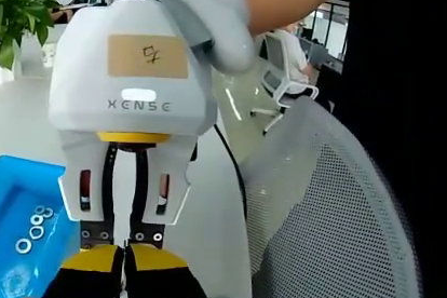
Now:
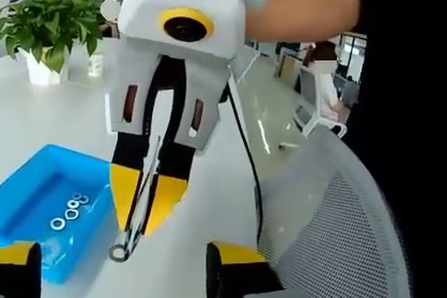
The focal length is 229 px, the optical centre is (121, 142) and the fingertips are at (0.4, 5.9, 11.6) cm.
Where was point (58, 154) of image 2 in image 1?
[13, 165]
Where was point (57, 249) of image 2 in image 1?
[27, 276]
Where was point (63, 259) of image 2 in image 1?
[33, 288]
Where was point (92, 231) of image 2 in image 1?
[60, 253]
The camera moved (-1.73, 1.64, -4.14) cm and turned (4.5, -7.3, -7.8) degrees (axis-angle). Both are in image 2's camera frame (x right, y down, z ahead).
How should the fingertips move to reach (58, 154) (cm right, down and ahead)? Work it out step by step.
In image 1: (13, 165)
Lens distortion: too large to triangulate
Estimated depth ≈ 32.5 cm
Right of the camera ≈ -9.2 cm
Down from the camera ≈ 1.9 cm
From the fingertips = (right, down, depth) − fingertips = (-9.2, 1.9, 32.5) − (0.4, 5.9, 11.6) = (-9.6, -4.0, 20.9) cm
Between the fingers? no
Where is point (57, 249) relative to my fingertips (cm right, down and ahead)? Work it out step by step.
In image 1: (27, 276)
Lens distortion: too large to triangulate
Estimated depth ≈ 23.6 cm
Right of the camera ≈ -7.4 cm
Down from the camera ≈ 12.5 cm
From the fingertips = (right, down, depth) − fingertips = (-7.4, 12.5, 23.6) − (0.4, 5.9, 11.6) = (-7.8, 6.6, 12.0) cm
Between the fingers? no
